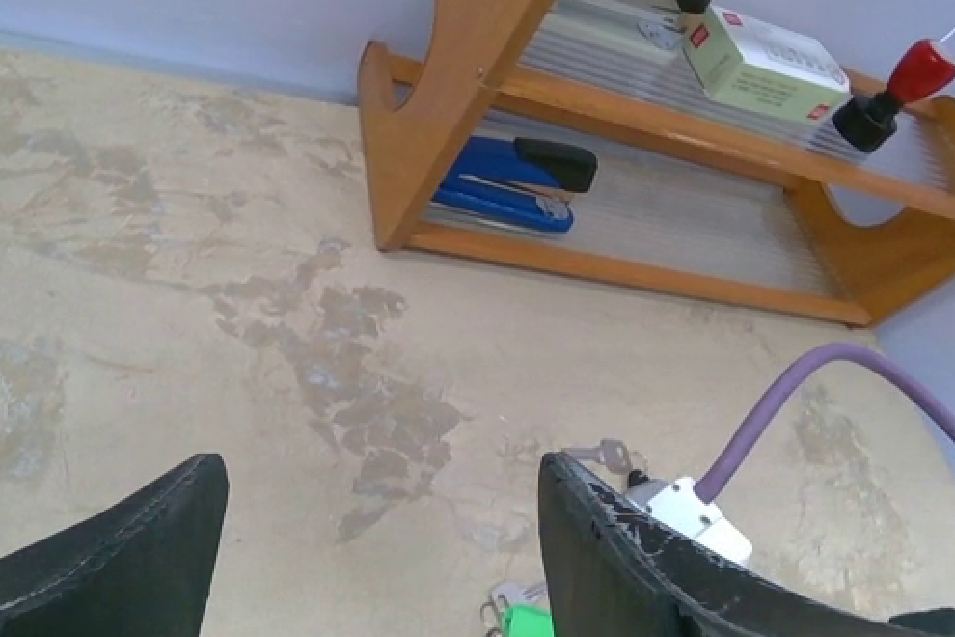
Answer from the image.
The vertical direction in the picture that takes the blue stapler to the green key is down.
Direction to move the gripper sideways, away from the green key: left.
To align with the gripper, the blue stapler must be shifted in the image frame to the left.
